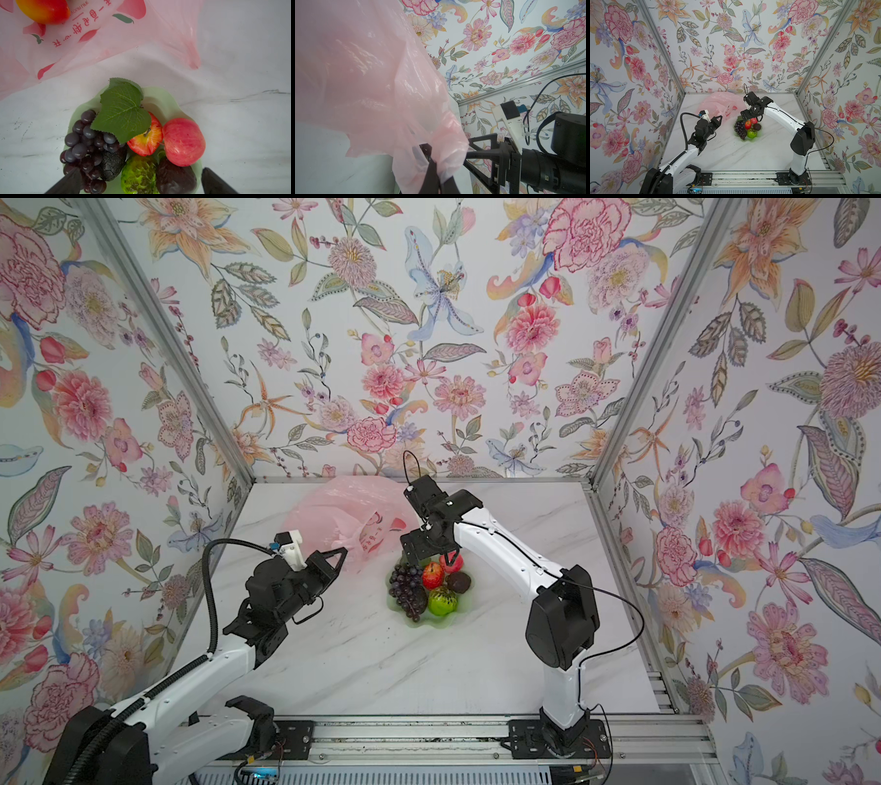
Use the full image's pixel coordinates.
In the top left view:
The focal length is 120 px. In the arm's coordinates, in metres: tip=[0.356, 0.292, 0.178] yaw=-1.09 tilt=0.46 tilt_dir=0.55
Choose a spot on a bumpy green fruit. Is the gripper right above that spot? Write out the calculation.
Bumpy green fruit: pixel (139, 179)
Going straight down, the gripper lands at: (140, 139)
Offset right in the image ≈ -0.002 m
Offset up in the image ≈ -0.058 m
Image right, in the arm's axes = (cos(yaw), sin(yaw)) = (cos(-1.09), sin(-1.09)) = (0.462, -0.887)
Image up, in the arm's axes = (-sin(yaw), cos(yaw)) = (0.887, 0.462)
Move = offset right × image right + offset up × image up = -0.002 × (0.462, -0.887) + (-0.058) × (0.887, 0.462) = (-0.052, -0.025) m
Goal = tip + move = (0.356, 0.292) + (-0.052, -0.025) = (0.304, 0.267) m
Length of the move = √((-0.052)² + (-0.025)²) = 0.058 m
Lined up (within 0.02 m)? 0.058 ≥ 0.02, so no
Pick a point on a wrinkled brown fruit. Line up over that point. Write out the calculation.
Wrinkled brown fruit: pixel (175, 181)
Going straight down, the gripper lands at: (140, 139)
Offset right in the image ≈ 0.047 m
Offset up in the image ≈ -0.048 m
Image right, in the arm's axes = (cos(yaw), sin(yaw)) = (cos(-1.09), sin(-1.09)) = (0.462, -0.887)
Image up, in the arm's axes = (-sin(yaw), cos(yaw)) = (0.887, 0.462)
Move = offset right × image right + offset up × image up = 0.047 × (0.462, -0.887) + (-0.048) × (0.887, 0.462) = (-0.021, -0.064) m
Goal = tip + move = (0.356, 0.292) + (-0.021, -0.064) = (0.335, 0.228) m
Length of the move = √((-0.021)² + (-0.064)²) = 0.067 m
Lined up before the move (within 0.02 m)? 0.067 ≥ 0.02, so no
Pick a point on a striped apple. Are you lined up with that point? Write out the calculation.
Striped apple: pixel (145, 141)
Going straight down, the gripper lands at: (140, 139)
Offset right in the image ≈ 0.008 m
Offset up in the image ≈ -0.003 m
Image right, in the arm's axes = (cos(yaw), sin(yaw)) = (cos(-1.09), sin(-1.09)) = (0.462, -0.887)
Image up, in the arm's axes = (-sin(yaw), cos(yaw)) = (0.887, 0.462)
Move = offset right × image right + offset up × image up = 0.008 × (0.462, -0.887) + (-0.003) × (0.887, 0.462) = (0.001, -0.008) m
Goal = tip + move = (0.356, 0.292) + (0.001, -0.008) = (0.357, 0.284) m
Length of the move = √(0.001² + (-0.008)²) = 0.008 m
Lined up (within 0.02 m)? 0.008 < 0.02, so yes
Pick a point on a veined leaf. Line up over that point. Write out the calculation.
Veined leaf: pixel (122, 114)
Going straight down, the gripper lands at: (140, 139)
Offset right in the image ≈ -0.022 m
Offset up in the image ≈ 0.038 m
Image right, in the arm's axes = (cos(yaw), sin(yaw)) = (cos(-1.09), sin(-1.09)) = (0.462, -0.887)
Image up, in the arm's axes = (-sin(yaw), cos(yaw)) = (0.887, 0.462)
Move = offset right × image right + offset up × image up = -0.022 × (0.462, -0.887) + 0.038 × (0.887, 0.462) = (0.024, 0.037) m
Goal = tip + move = (0.356, 0.292) + (0.024, 0.037) = (0.380, 0.329) m
Length of the move = √(0.024² + 0.037²) = 0.044 m
Lined up before the move (within 0.02 m)? 0.044 ≥ 0.02, so no
